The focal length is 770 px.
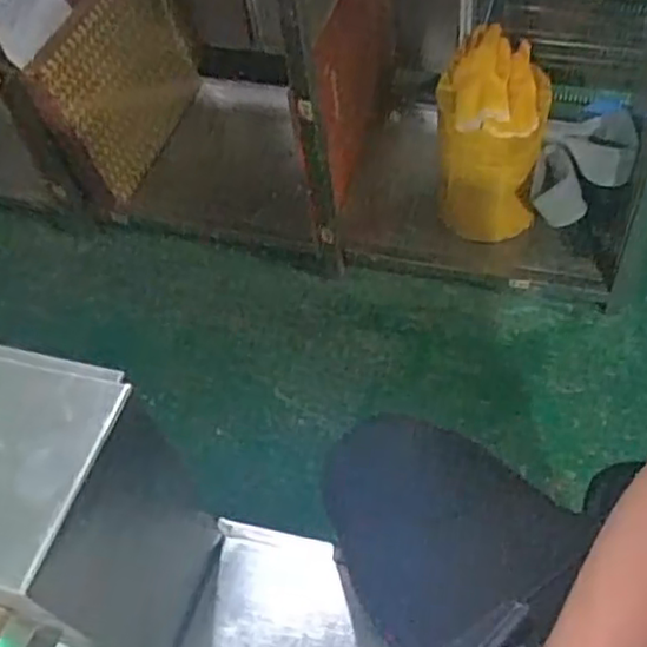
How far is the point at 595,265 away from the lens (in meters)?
1.555

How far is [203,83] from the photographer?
192.6 centimetres

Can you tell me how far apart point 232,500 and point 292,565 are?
2.873ft

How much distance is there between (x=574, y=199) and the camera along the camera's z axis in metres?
1.420

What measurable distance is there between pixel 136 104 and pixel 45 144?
0.792ft

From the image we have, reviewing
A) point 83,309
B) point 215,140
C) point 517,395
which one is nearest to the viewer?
point 517,395

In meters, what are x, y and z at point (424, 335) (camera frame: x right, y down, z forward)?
(0.213, 0.025, 1.590)

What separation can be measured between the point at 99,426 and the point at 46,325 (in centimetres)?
127.2

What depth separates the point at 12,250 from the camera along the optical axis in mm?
1827

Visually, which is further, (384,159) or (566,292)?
(384,159)

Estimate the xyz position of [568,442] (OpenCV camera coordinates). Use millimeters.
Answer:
(470, 229, 1433)

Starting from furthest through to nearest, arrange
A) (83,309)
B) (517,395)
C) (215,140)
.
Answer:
(215,140)
(83,309)
(517,395)

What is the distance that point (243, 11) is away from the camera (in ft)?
6.196

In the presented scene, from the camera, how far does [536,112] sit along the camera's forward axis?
1.339 m

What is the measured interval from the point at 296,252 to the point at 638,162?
2.446 feet

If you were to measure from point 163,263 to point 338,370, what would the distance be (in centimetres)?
46.0

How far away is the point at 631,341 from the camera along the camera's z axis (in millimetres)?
1513

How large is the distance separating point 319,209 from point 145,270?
41.2 centimetres

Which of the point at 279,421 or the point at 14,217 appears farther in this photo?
the point at 14,217

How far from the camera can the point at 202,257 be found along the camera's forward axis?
170.5cm

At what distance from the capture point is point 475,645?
408mm

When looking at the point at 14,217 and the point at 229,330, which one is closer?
the point at 229,330

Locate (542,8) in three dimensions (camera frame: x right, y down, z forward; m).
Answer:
(0.454, -0.653, 1.555)
